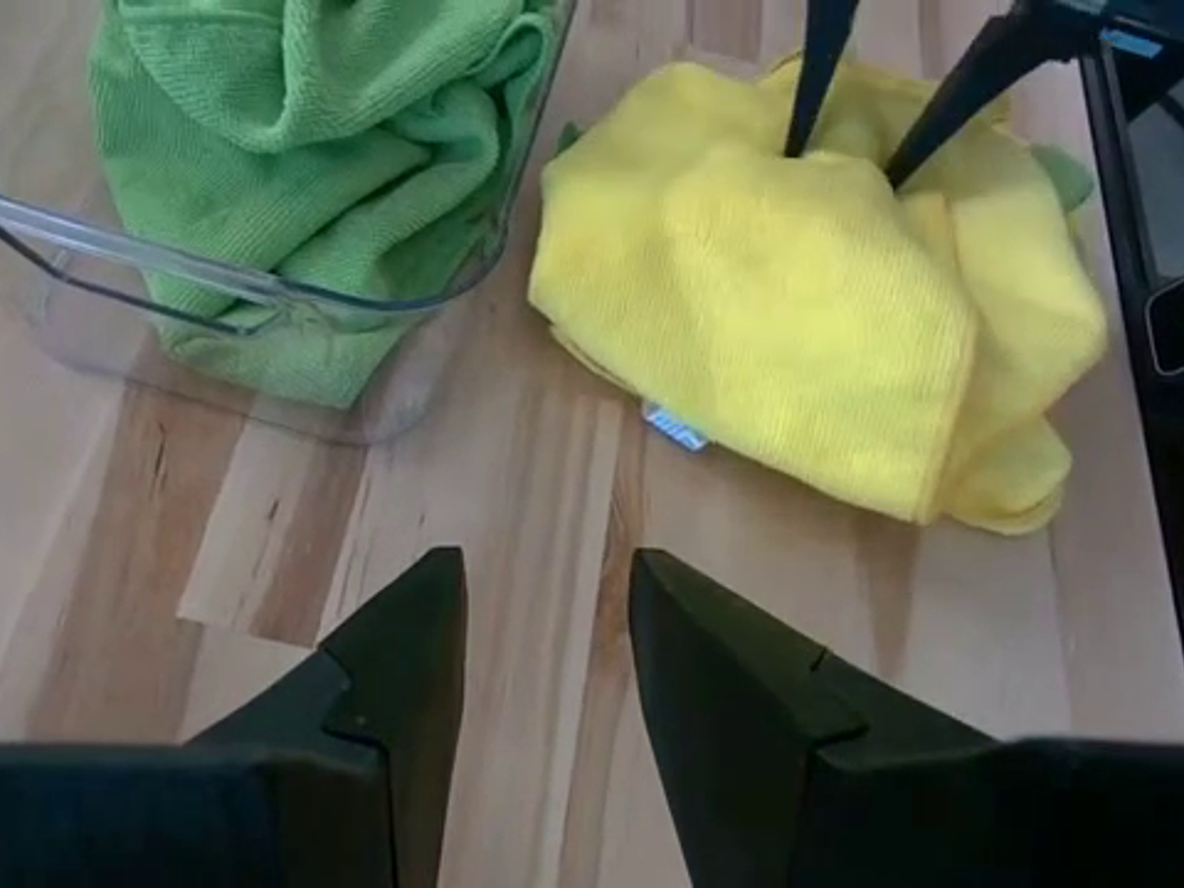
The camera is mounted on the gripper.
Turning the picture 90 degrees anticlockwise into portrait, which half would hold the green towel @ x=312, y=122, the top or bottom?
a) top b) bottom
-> b
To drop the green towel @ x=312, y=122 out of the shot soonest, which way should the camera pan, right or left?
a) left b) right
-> b
